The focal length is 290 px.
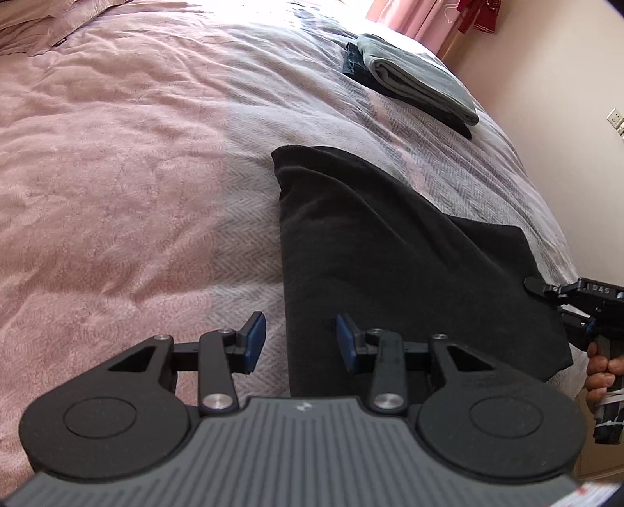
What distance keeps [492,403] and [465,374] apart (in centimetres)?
1.3

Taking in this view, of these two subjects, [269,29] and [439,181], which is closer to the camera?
[439,181]

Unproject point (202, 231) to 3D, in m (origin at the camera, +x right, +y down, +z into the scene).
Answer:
(-0.090, -0.014, 0.240)

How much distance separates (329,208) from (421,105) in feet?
1.609

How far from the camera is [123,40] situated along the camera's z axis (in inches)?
15.07

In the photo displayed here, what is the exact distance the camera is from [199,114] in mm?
323

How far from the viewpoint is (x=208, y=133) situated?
0.301m

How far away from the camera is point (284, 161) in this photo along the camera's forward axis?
26.6 centimetres

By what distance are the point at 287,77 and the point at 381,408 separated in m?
0.520

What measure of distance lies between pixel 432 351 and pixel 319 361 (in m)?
0.087

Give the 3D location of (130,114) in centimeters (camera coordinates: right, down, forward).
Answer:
(-22.5, -17.0, 29.3)

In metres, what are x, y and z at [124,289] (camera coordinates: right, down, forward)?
(-0.141, 0.033, 0.194)

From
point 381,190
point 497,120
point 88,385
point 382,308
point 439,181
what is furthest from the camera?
point 497,120

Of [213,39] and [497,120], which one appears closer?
[213,39]

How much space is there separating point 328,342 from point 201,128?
10.87 inches

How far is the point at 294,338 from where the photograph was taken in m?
0.170

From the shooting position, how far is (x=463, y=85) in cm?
79.3

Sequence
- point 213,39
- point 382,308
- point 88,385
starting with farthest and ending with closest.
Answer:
1. point 213,39
2. point 382,308
3. point 88,385

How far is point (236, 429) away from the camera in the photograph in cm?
5.1

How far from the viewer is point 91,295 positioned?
17.8cm

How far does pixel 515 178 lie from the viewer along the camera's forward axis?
0.551 metres

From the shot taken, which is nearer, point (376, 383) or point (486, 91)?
point (376, 383)

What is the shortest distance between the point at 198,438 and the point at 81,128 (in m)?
0.376
